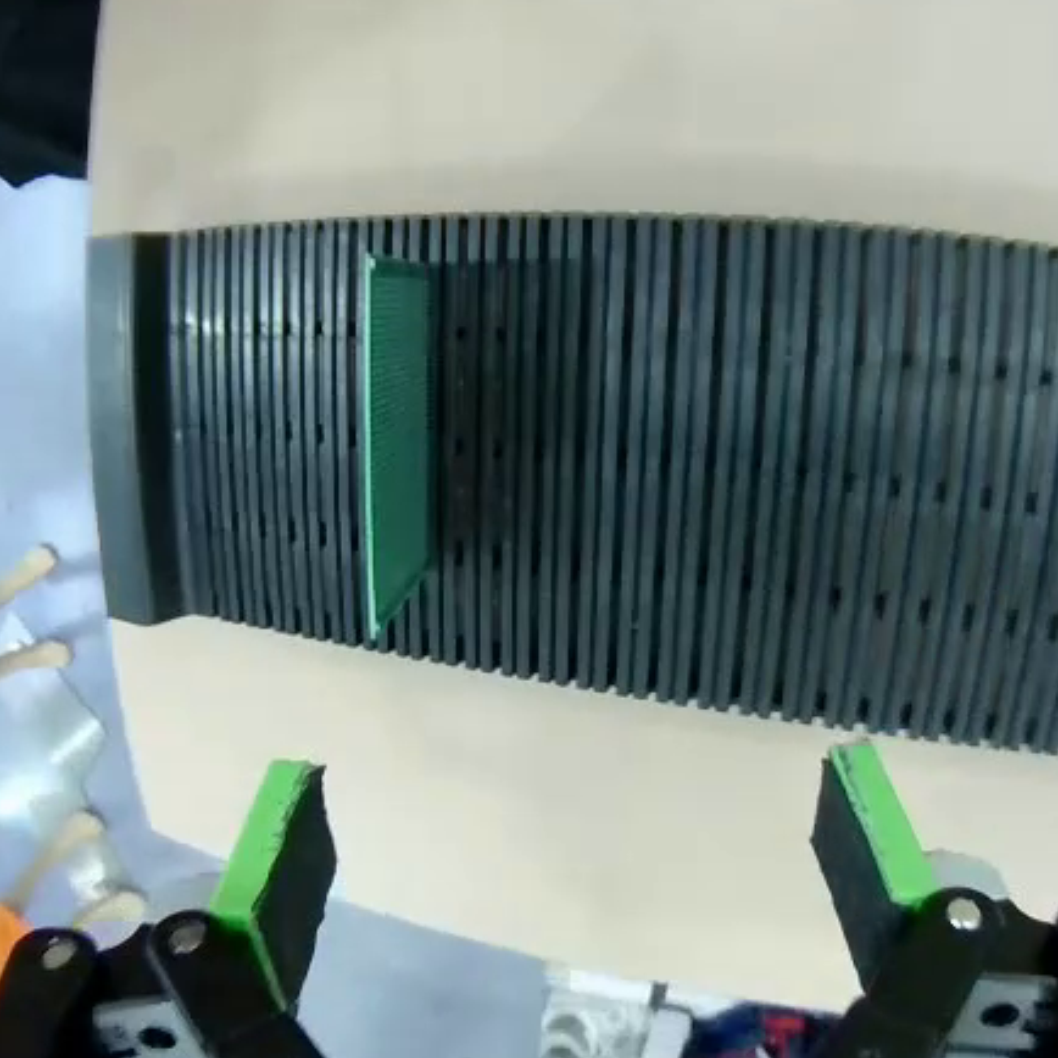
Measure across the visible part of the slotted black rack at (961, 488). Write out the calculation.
True size ≈ 17.7 cm
Opposite edges: (649, 695), (726, 221)
Apparent size = √((726 - 649)² + (695 - 221)²) = 480 px
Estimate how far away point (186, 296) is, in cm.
35.1
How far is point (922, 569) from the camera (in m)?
0.286
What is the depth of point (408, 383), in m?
0.299
